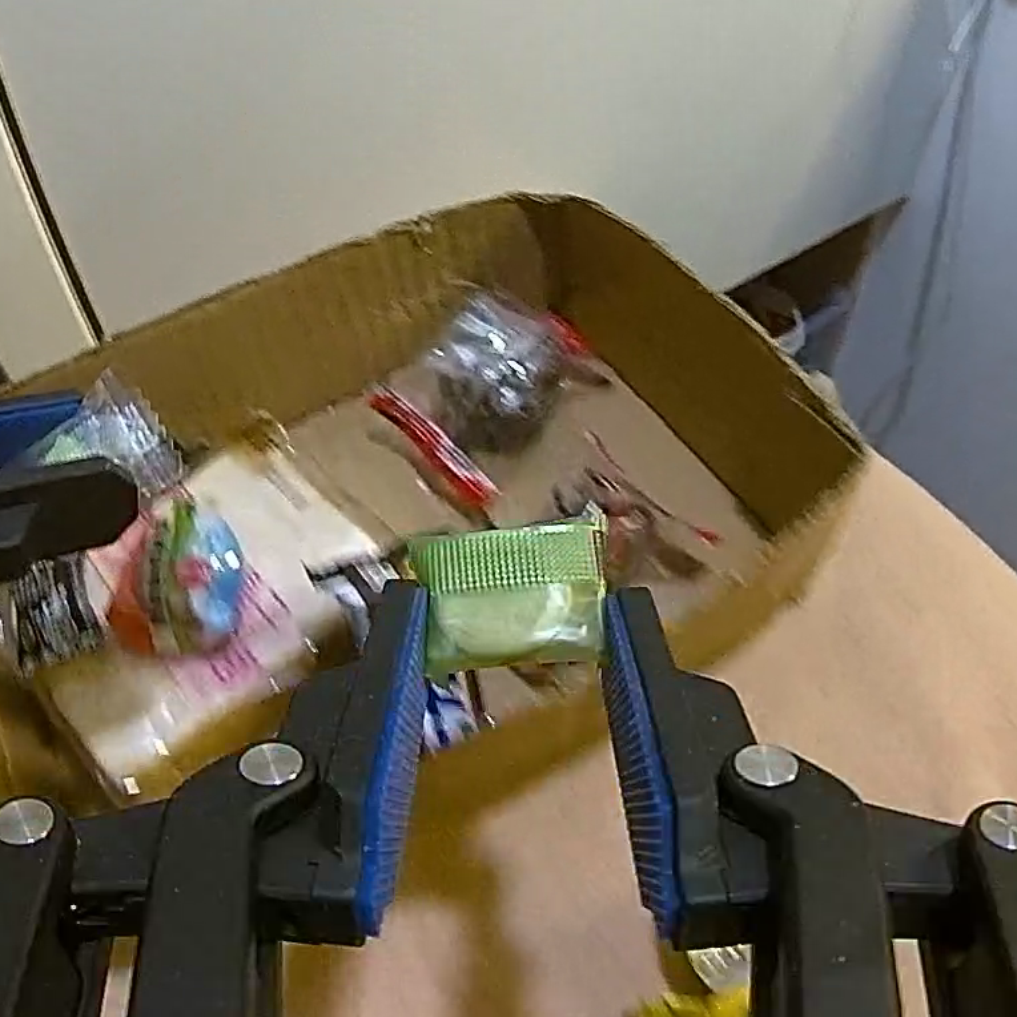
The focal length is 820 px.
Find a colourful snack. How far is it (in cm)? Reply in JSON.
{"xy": [513, 597], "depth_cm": 11.9}
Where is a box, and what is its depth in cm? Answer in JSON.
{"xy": [298, 338], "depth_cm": 28.9}
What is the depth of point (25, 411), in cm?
14.3
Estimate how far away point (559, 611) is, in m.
0.117
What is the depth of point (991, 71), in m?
0.520
